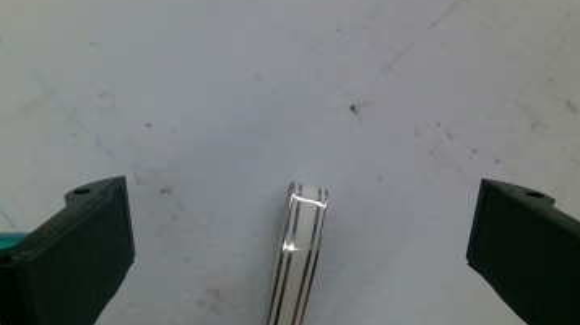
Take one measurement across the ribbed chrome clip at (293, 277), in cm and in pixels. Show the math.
Actual size ≈ 1.9 cm
Edge pixels: (272, 273), (312, 281)
Apparent size = √((312 − 272)² + (281 − 273)²) = 41 px
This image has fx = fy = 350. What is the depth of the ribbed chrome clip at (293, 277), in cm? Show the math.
Distance from the camera = focal length × actual size / apparent size = 350 × 1.9 / 41 = 16.2 cm
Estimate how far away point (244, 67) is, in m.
0.208
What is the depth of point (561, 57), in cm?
24.0
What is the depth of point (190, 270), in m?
0.163
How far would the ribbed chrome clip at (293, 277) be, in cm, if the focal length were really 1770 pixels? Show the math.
Distance from the camera = focal length × actual size / apparent size = 1770 × 1.9 / 41 = 82.0 cm
